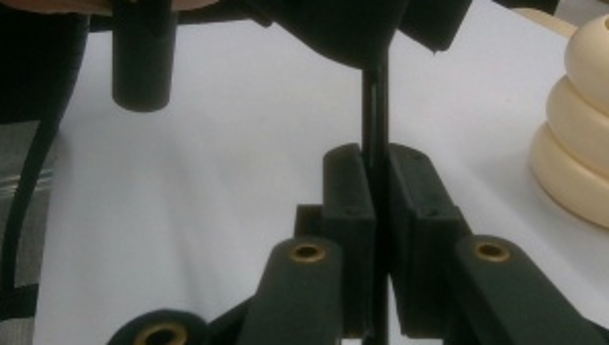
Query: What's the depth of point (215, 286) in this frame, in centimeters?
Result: 21.5cm.
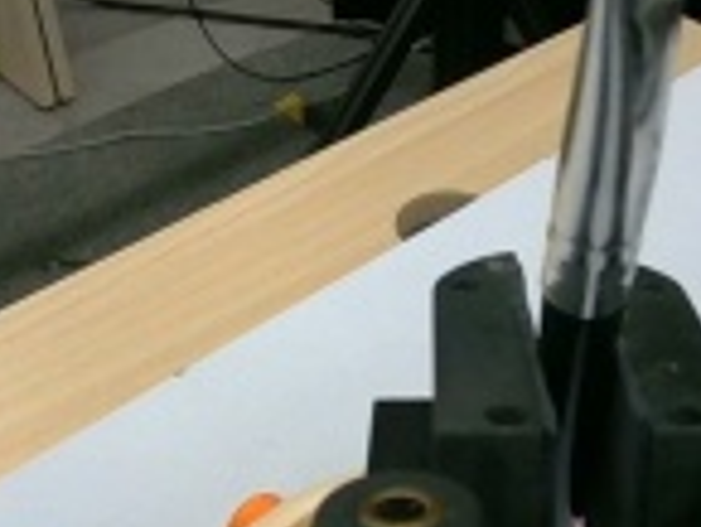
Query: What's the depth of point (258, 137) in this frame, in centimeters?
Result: 172.6cm.
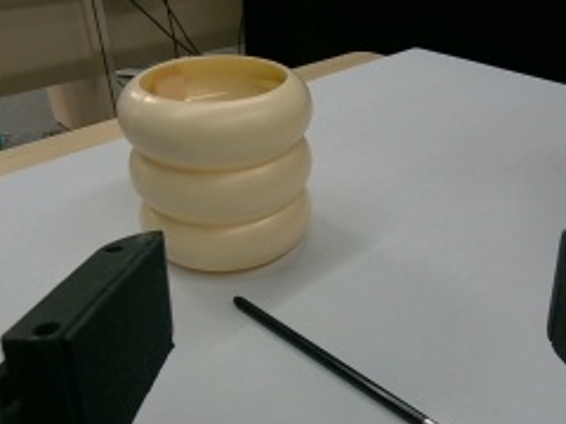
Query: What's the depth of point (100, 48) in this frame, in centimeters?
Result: 165.4cm.
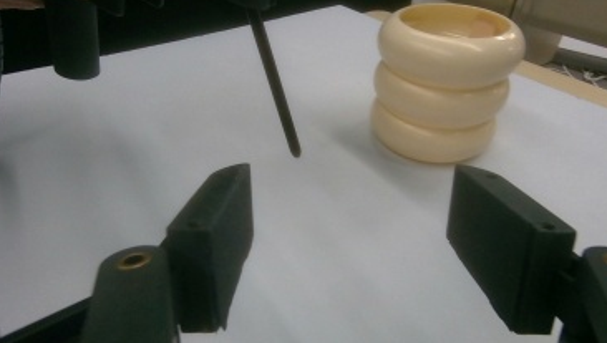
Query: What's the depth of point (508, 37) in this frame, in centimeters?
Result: 22.7cm.
